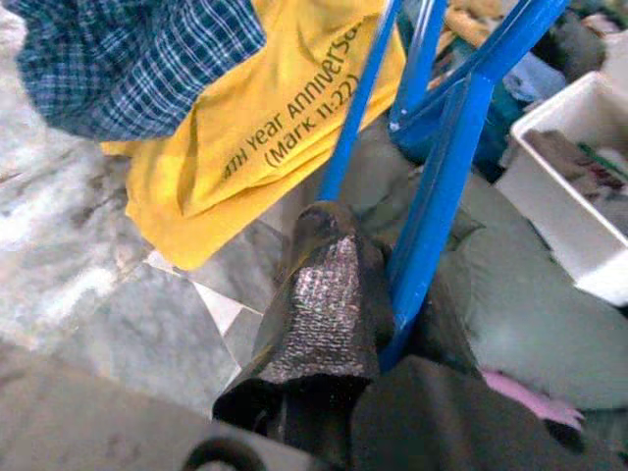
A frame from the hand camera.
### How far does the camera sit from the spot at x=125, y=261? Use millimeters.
Approx. 792 mm.

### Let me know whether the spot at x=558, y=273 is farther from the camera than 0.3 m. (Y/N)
Y.

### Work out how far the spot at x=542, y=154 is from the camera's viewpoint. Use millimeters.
Approx. 633 mm.

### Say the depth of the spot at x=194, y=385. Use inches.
Approx. 32.3 in.

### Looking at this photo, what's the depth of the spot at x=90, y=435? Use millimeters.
Approx. 45 mm.

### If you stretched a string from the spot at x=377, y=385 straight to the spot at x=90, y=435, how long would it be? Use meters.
Approx. 0.037 m.

